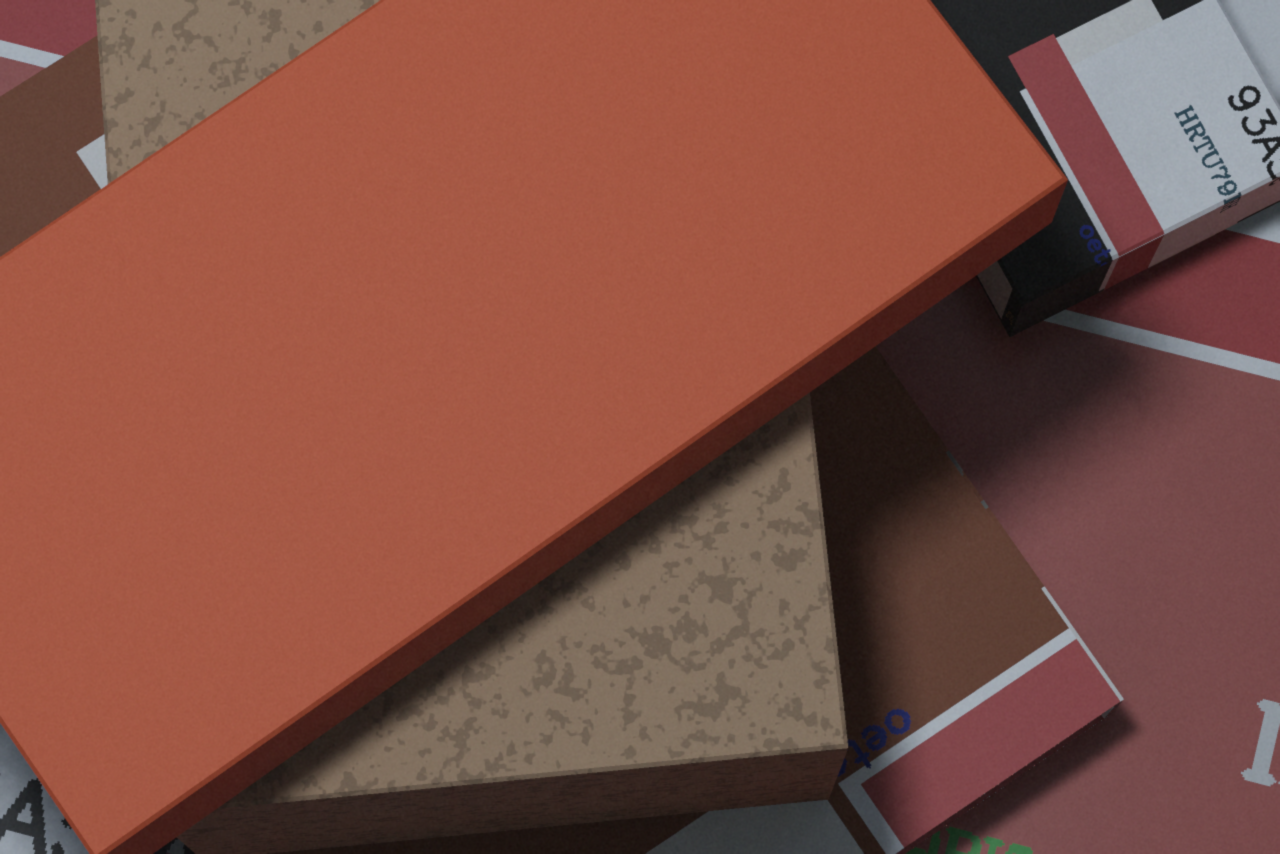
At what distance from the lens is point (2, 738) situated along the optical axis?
32.16 inches

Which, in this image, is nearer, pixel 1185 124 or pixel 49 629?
pixel 49 629

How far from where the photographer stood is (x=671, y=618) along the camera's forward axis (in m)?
0.712

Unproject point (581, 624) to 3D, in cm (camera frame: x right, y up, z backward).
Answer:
(-1.1, -3.7, -71.2)

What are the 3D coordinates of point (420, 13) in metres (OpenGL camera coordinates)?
(-0.041, 0.077, -0.705)

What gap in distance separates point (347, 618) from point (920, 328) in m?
0.201

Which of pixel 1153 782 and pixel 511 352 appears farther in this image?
pixel 1153 782

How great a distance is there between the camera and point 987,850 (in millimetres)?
811

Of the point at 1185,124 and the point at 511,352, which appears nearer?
the point at 511,352

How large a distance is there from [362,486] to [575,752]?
0.067 meters

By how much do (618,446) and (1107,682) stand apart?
0.157 metres

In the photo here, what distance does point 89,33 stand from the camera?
851mm

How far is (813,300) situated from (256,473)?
0.350ft

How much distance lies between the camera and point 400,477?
686 millimetres

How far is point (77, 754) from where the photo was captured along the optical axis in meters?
0.675

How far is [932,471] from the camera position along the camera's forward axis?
804 millimetres

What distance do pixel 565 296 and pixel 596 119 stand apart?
3.4 cm

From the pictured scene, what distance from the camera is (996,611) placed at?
79.8 cm

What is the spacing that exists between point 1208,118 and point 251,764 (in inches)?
10.41

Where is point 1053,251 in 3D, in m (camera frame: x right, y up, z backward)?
(0.088, 0.038, -0.808)

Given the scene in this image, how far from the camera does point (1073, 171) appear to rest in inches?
31.95
